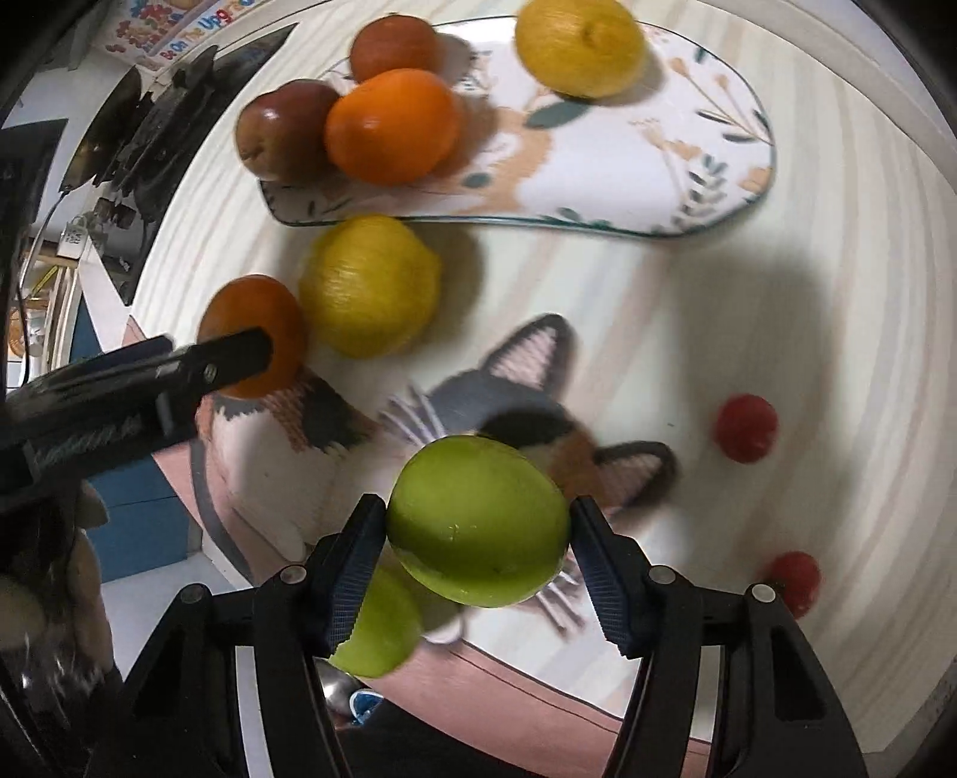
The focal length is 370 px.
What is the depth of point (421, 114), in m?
0.11
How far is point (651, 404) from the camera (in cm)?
13.6
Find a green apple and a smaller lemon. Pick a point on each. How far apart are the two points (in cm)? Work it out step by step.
Green apple: pixel (477, 522), depth ≈ 9.6 cm
Smaller lemon: pixel (370, 279), depth ≈ 11.7 cm
Difference across the image ≈ 8.2 cm
Depth difference = 11.7 - 9.6 = 2.1 cm
Straight-line distance = √(difference across the image² + depth difference²) = √(8.2² + 2.1²) = 8.5 cm
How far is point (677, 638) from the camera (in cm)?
5.0
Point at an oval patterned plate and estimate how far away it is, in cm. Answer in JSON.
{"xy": [666, 158], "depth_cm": 12.3}
